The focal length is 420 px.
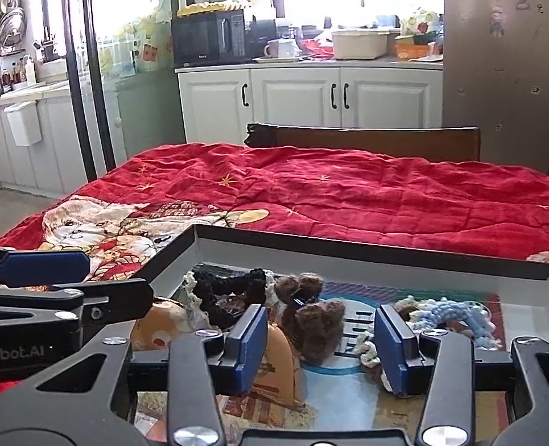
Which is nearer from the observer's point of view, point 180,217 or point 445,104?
point 180,217

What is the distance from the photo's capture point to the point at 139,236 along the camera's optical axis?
1.555 feet

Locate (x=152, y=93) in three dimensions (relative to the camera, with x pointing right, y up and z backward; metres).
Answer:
(-0.669, 0.689, -2.156)

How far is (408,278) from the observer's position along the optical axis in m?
0.320

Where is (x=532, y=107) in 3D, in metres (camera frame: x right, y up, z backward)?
(0.812, 0.368, -1.134)

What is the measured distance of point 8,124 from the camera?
2752 mm

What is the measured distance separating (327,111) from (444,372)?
1850 millimetres

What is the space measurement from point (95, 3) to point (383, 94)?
1.402 metres

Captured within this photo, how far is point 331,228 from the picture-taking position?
1.437 ft

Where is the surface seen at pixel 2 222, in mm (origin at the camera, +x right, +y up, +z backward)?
(-1929, -12, -2547)

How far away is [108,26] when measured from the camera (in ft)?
5.979

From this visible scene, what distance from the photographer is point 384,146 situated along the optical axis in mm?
774

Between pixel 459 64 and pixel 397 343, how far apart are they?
1333 mm

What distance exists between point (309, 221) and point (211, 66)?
174.8 centimetres

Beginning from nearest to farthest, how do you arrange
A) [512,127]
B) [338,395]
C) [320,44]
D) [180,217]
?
[338,395] < [180,217] < [512,127] < [320,44]

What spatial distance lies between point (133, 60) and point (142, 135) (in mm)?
404

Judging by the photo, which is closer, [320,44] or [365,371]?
[365,371]

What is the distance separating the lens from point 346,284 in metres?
0.336

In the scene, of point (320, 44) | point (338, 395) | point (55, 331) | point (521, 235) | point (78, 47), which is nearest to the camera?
point (55, 331)

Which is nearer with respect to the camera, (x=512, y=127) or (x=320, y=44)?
(x=512, y=127)

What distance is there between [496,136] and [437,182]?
2.990ft

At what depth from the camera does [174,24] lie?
6.745 ft

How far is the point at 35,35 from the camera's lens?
3153 millimetres
